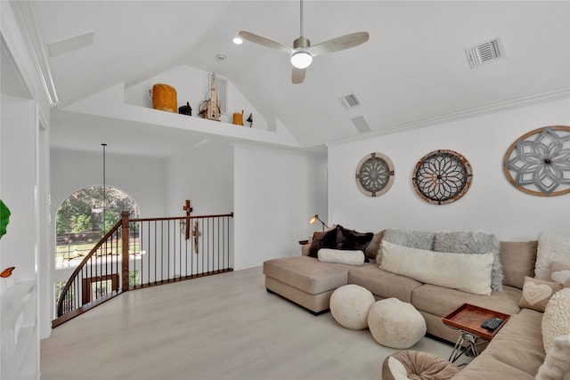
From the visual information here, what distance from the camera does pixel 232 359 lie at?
7.62ft

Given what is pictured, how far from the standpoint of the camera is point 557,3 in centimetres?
229

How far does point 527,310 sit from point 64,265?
9137 mm

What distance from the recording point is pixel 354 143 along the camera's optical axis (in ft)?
16.2

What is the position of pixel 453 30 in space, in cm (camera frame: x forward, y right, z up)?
(274, 168, 159)

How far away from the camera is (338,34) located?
3.21m

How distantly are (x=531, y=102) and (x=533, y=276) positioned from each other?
191cm

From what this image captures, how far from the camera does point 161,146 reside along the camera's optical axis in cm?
620

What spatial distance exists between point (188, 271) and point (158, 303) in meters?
3.17

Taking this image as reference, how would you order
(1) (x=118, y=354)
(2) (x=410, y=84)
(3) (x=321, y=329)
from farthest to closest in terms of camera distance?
(2) (x=410, y=84)
(3) (x=321, y=329)
(1) (x=118, y=354)

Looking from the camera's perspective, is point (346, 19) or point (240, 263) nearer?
point (346, 19)

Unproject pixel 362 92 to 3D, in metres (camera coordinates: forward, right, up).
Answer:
(3.89, 1.10, 1.39)

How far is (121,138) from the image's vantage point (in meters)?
5.43

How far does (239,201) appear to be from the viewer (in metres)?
5.28

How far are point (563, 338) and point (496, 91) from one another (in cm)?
308

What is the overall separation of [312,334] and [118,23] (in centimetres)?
313

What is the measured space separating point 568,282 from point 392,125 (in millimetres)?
2783

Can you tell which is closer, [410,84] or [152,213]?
[410,84]

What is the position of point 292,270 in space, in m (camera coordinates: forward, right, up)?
(3.45, 0.10, -1.02)

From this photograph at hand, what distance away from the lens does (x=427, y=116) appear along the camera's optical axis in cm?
383

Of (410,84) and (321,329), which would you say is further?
(410,84)

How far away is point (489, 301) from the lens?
2.43 m

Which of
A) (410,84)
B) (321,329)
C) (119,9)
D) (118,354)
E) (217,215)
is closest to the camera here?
(119,9)
